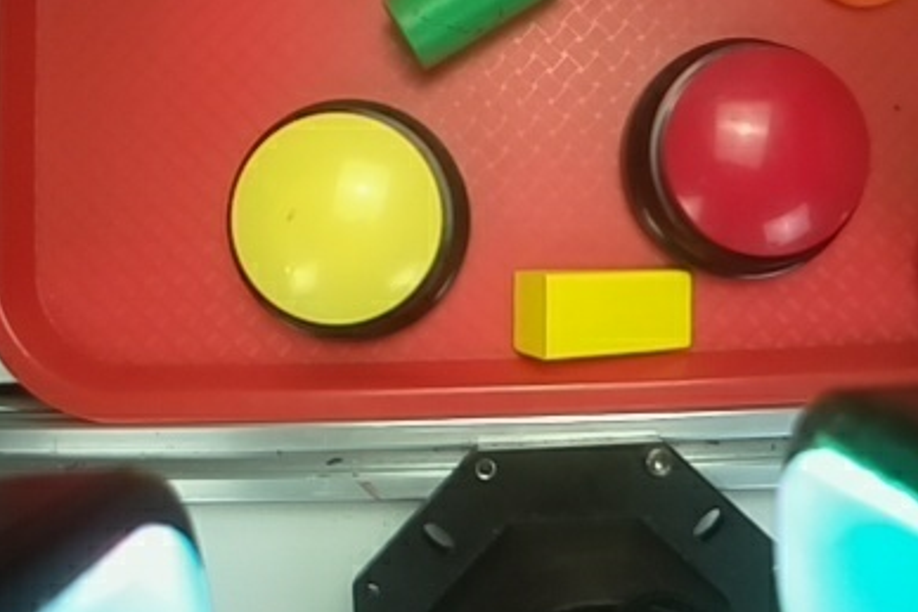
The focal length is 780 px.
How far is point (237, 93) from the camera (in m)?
0.293
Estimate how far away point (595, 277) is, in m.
0.277
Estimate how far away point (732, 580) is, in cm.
25.8
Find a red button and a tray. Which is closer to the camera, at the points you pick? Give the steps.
Red button: pixel (755, 152), depth: about 25.4 cm
Tray: pixel (43, 131), depth: about 29.0 cm
Depths: 25.4 < 29.0
Closer to the camera: red button
